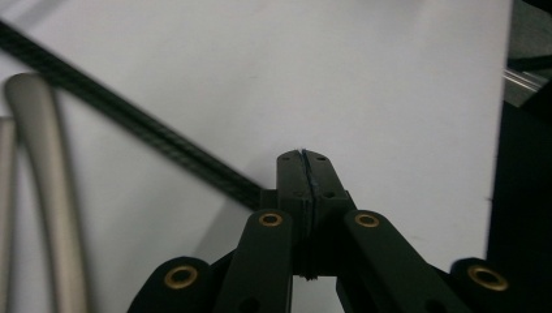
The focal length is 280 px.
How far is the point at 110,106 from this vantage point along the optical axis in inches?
5.01

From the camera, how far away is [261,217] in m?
0.073

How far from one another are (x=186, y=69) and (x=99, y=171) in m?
0.062

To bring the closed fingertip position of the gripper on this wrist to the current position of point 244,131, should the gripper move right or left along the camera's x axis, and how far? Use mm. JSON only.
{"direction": "left", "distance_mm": 25}

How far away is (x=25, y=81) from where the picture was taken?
12.1cm

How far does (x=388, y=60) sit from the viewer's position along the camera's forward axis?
162 millimetres

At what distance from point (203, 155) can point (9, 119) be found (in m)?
0.080

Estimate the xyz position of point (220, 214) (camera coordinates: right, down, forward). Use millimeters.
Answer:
(-23, 24, 115)

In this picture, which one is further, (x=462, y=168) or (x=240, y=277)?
(x=462, y=168)

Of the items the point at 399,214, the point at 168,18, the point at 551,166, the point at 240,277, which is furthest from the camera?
the point at 551,166

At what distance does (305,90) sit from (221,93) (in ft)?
0.139

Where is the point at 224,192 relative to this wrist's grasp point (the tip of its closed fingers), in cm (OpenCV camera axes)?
(-3.1, 0.8, 0.6)

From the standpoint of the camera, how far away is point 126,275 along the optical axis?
0.335 feet

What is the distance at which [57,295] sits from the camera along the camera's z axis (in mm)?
93

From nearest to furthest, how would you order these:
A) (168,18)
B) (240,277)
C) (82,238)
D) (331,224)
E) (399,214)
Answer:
1. (240,277)
2. (331,224)
3. (82,238)
4. (399,214)
5. (168,18)

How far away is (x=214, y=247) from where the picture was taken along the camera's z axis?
4.33 inches

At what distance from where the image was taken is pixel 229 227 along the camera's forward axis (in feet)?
0.374

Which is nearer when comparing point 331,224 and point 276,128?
point 331,224

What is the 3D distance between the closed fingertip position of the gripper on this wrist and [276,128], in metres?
0.031

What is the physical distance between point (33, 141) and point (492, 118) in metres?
0.222

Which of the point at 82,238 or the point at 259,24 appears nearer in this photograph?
the point at 82,238

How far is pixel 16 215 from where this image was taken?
0.104 metres

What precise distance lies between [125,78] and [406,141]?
0.463 ft

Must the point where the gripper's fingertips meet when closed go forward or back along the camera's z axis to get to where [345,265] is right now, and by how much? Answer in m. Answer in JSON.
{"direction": "back", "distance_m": 0.045}

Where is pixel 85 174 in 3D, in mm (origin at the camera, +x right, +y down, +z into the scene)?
(-78, 7, 114)

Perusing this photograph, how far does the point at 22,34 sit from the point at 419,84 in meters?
0.205

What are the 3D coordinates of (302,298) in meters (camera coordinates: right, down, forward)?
(0.010, 0.054, 0.107)
